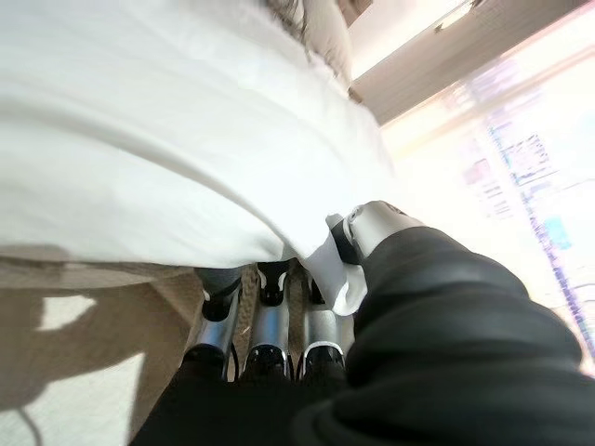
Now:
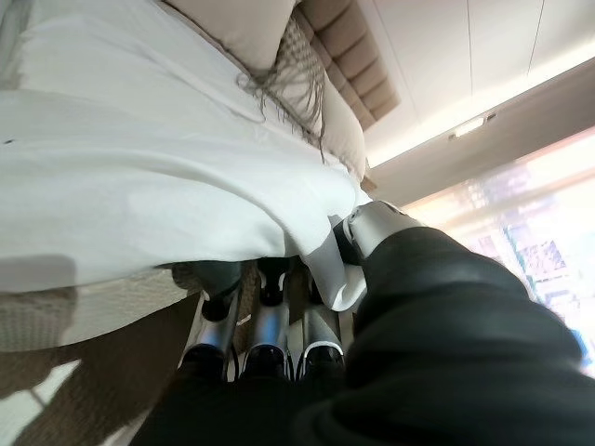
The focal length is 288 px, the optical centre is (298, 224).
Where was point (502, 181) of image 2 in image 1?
[489, 78]
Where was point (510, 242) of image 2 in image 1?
[496, 141]
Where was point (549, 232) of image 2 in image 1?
[535, 126]
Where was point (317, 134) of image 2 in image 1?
[299, 24]
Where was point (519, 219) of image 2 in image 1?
[505, 117]
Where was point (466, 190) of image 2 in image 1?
[453, 93]
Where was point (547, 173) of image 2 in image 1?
[534, 63]
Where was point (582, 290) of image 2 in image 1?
[564, 180]
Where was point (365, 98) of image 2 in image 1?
out of view
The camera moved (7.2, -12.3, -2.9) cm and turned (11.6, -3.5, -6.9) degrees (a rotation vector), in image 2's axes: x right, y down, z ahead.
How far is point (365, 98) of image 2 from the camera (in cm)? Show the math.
In image 1: out of view, so can't triangulate
Depth ≈ 182.1 cm
